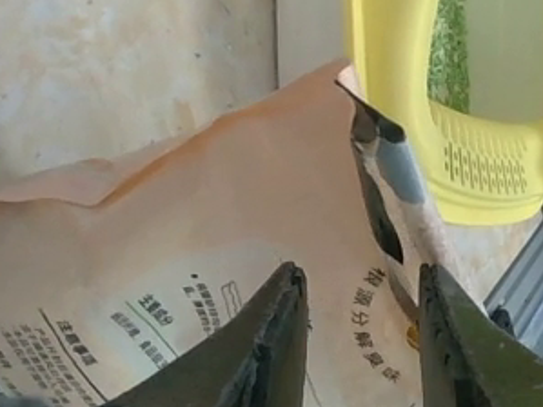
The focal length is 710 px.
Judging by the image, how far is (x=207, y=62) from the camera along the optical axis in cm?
40.7

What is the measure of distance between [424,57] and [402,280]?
247 mm

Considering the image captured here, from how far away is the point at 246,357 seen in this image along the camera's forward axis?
9.6 cm

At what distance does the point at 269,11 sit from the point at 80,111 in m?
0.152

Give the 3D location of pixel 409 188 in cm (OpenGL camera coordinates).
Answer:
(2.8, 0.3, -13.9)

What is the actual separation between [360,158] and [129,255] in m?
0.073

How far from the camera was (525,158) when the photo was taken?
1.666ft

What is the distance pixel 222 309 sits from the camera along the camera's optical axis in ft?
0.598

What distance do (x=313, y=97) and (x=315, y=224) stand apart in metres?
0.029

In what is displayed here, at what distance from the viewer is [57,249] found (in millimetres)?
201

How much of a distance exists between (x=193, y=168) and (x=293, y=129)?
30 mm

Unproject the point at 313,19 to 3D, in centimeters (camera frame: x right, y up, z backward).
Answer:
(2.4, 10.6, -40.5)

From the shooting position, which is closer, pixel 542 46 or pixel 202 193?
pixel 202 193

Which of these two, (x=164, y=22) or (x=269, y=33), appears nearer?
(x=164, y=22)

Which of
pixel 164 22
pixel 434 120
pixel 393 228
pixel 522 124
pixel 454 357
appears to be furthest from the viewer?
pixel 522 124

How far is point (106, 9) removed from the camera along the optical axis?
1.180 ft

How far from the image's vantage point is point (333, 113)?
5.81 inches

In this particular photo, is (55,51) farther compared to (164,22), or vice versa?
(164,22)

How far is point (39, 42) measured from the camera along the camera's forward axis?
1.095ft

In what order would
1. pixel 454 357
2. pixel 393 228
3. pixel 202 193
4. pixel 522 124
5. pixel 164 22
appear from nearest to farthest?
pixel 454 357 < pixel 393 228 < pixel 202 193 < pixel 164 22 < pixel 522 124

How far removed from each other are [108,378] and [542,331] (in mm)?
630

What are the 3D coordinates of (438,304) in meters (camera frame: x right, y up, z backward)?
(0.029, -0.017, -0.120)

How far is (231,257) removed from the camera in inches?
6.89
